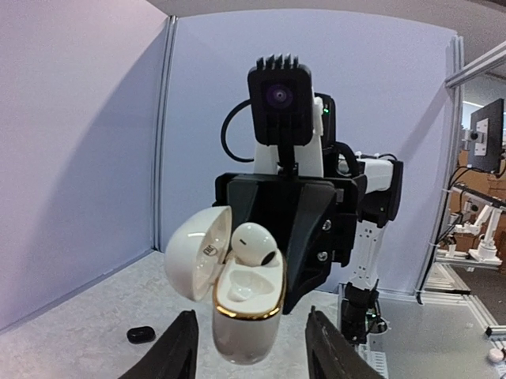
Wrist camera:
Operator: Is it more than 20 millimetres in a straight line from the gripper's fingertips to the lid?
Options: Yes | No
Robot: Yes
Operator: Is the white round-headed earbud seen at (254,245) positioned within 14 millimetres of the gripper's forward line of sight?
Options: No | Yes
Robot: No
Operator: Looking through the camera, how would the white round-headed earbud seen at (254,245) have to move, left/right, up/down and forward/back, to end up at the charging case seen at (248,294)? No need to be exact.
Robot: left: 2 millimetres; down: 12 millimetres; back: 17 millimetres
